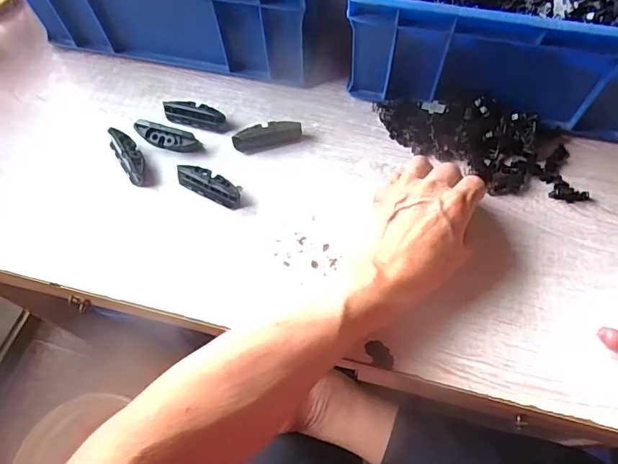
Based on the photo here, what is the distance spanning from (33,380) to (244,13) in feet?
4.133

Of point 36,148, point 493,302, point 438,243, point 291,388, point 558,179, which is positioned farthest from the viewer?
point 36,148

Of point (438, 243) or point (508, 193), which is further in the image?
point (508, 193)

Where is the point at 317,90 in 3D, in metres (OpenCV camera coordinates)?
(0.009, -0.161, 0.507)

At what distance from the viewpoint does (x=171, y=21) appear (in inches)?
18.31

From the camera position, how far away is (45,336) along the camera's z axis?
1258 mm

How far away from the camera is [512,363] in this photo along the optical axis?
0.363 meters

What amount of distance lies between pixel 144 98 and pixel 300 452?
44.7cm

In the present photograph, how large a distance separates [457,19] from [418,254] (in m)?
0.207

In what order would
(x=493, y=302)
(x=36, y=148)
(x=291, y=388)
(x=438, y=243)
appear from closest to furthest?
(x=291, y=388) → (x=438, y=243) → (x=493, y=302) → (x=36, y=148)

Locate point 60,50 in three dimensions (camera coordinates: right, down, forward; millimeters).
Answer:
(-302, -220, 540)

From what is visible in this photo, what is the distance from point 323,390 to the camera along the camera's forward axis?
0.531 m

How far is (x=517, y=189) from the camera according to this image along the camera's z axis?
1.440 ft

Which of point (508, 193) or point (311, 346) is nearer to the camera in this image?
point (311, 346)

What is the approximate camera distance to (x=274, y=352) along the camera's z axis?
308mm

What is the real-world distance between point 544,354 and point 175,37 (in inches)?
18.76

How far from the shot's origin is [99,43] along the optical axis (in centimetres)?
51.9

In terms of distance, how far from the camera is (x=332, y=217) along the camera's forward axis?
432 mm

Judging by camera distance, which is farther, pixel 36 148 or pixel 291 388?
pixel 36 148

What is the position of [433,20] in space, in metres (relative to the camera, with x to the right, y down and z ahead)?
(0.109, -0.185, 0.391)

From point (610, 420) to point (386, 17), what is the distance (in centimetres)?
37.9

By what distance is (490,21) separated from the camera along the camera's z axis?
0.376 metres

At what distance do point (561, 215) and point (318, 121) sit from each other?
26.1 cm
